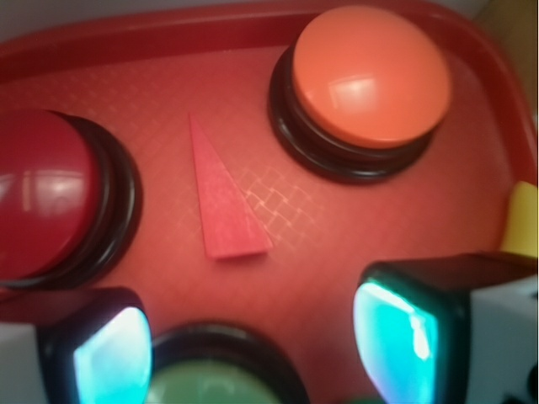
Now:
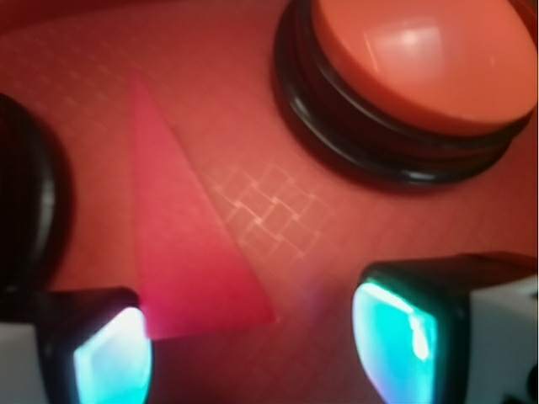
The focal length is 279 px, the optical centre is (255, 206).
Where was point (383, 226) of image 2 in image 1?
[341, 206]
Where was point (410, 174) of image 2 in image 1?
[357, 172]
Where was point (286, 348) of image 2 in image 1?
[280, 281]
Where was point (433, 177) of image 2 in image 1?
[372, 173]
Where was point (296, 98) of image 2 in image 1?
[283, 125]
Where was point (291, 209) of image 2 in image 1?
[282, 195]
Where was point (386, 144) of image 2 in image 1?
[338, 154]
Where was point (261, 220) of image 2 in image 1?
[263, 202]
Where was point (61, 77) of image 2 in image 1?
[125, 108]
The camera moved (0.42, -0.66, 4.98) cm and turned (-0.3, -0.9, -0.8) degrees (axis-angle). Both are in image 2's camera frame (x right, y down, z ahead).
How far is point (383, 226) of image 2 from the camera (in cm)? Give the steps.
Same point in image 1: (341, 206)
Lens distortion: small
Without the rotation = (341, 206) rotated by (0.3, 0.9, 0.8) degrees = (346, 206)
Shift in x = 346 - 383 = -37 px
Pixels from centre = 346 - 255 = 91 px
Depth = (focal length * move right - pixels from centre * move ahead) / shift = (279 * 0.42 - 91 * 4.98) / (-37) = (117.18 - 453.18) / (-37) = -336 / (-37) = 9.1 cm
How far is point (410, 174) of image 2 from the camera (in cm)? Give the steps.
Same point in image 1: (357, 172)
Lens distortion: small
Without the rotation = (357, 172) rotated by (0.3, 0.9, 0.8) degrees = (363, 172)
Shift in x = 363 - 410 = -47 px
Pixels from centre = 363 - 255 = 108 px
Depth = (focal length * move right - pixels from centre * move ahead) / shift = (279 * 0.42 - 108 * 4.98) / (-47) = (117.18 - 537.84) / (-47) = -420.66 / (-47) = 9.0 cm
